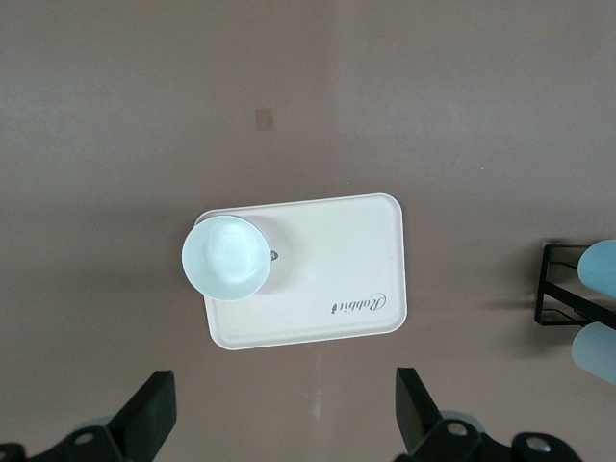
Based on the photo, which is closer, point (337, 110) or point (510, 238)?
point (337, 110)

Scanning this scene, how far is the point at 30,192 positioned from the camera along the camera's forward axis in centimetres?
53.6

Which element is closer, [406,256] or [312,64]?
[312,64]

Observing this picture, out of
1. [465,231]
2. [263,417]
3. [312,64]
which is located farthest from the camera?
[263,417]

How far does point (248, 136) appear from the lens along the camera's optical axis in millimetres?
532

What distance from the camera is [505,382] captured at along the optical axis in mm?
621

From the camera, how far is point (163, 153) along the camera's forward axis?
0.532 metres

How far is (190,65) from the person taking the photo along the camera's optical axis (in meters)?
0.511

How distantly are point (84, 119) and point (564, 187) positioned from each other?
27.99 inches

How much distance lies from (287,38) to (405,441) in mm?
514

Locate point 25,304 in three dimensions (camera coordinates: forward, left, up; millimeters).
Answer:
(567, 438, -106)

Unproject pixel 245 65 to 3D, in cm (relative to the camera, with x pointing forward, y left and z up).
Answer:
(51.4, 9.0, 23.4)

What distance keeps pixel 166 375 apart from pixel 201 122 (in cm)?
44.9

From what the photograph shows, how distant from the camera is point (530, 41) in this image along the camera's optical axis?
20.50 inches

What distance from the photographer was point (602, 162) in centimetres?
55.7

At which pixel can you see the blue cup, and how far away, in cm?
(602, 270), 47.4 cm

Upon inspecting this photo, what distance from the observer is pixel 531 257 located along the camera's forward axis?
1.908ft

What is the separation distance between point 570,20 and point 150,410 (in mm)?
675
